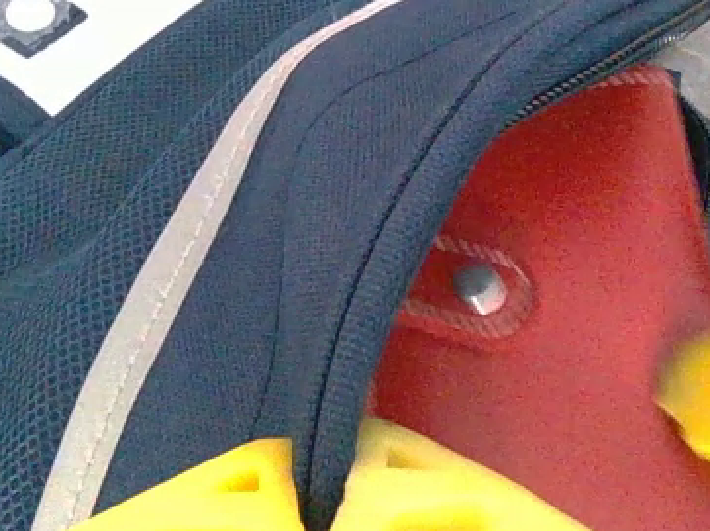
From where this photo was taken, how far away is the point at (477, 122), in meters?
0.096 m
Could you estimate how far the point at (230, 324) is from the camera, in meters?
0.118 m
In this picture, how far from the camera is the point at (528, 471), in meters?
0.149 m
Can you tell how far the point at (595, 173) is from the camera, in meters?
0.165 m
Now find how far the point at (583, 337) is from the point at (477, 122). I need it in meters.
0.075 m
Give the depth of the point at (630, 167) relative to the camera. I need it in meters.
0.165 m
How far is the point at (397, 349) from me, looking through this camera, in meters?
0.153 m
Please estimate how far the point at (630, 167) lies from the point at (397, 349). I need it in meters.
0.064 m
